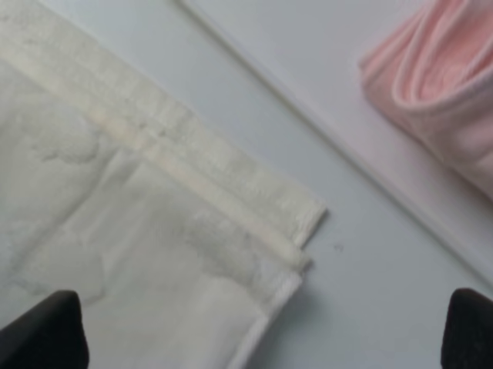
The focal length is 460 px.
lateral and vertical TCP move to the tray located at column 323, row 78	right 0.036 m, then up 0.035 m
lateral gap from the gripper to the cream towel located at column 154, row 231	left 0.048 m
remaining stroke from fingertips to the tray located at column 323, row 78	0.146 m
the cream towel located at column 154, row 231 depth estimate	0.220 m
